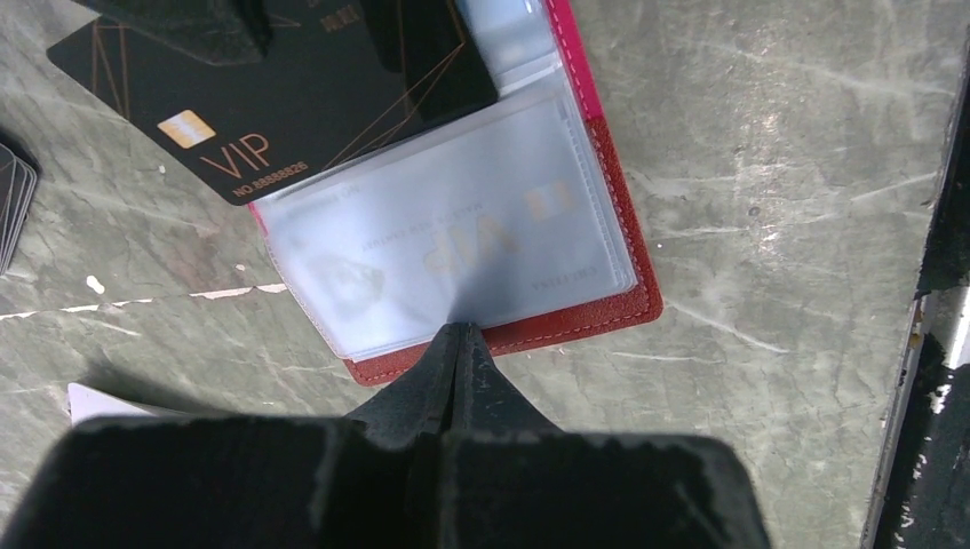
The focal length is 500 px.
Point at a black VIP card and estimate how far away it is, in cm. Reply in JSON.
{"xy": [372, 73], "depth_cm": 11.1}
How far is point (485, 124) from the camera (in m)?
0.120
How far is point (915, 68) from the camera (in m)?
0.106
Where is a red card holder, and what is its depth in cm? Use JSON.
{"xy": [628, 309], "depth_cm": 13.9}
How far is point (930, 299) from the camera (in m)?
0.130
